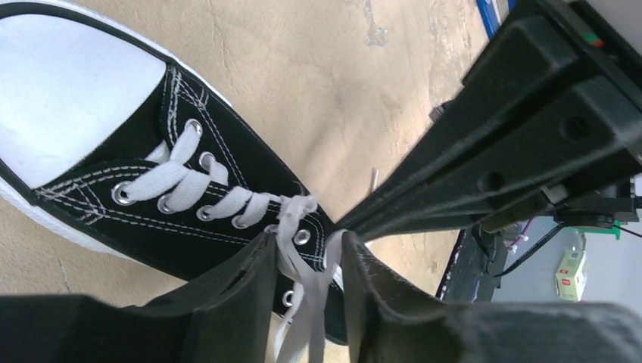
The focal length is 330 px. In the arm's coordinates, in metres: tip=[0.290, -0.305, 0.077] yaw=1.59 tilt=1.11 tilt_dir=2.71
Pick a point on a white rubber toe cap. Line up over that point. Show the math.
White rubber toe cap: at (69, 91)
Where the gripper would land: (242, 234)
Gap right in the image ≈ -0.090 m
Gap up in the image ≈ 0.052 m
Image right, in the arm's axes = (cos(yaw), sin(yaw)) = (cos(1.59), sin(1.59)) = (-0.019, 1.000)
Image up, in the arm's axes = (-sin(yaw), cos(yaw)) = (-1.000, -0.019)
Move = gap right · image right + gap up · image up = -0.090 · (-0.019, 1.000) + 0.052 · (-1.000, -0.019) = (-0.050, -0.091) m
Target = tip + move = (0.290, -0.305) + (-0.050, -0.091) = (0.240, -0.396) m
Length of the move = √((-0.050)² + (-0.091)²) = 0.104 m
Already lined up (within 0.02 m)? 0.104 ≥ 0.02, so no
